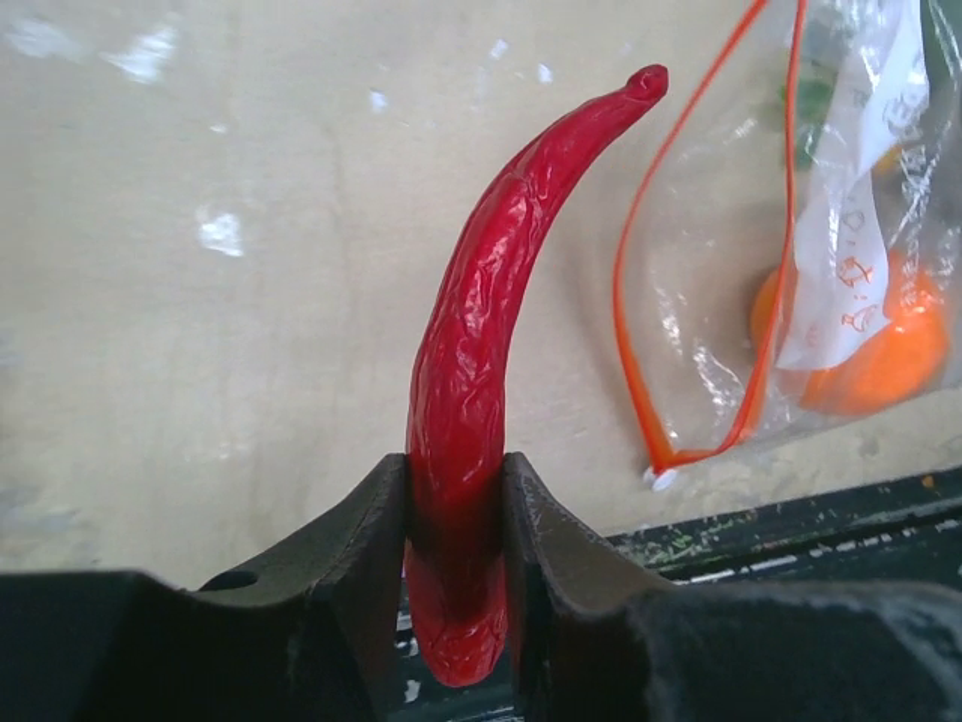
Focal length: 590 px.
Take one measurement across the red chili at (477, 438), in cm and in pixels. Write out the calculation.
Real size ~ 13.1 cm
Endpoints: (418, 641), (574, 110)
Apparent size = sqrt((574 - 418)**2 + (641 - 110)**2) = 553 px
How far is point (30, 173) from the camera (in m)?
0.22
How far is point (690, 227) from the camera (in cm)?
27.7
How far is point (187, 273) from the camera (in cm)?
24.4
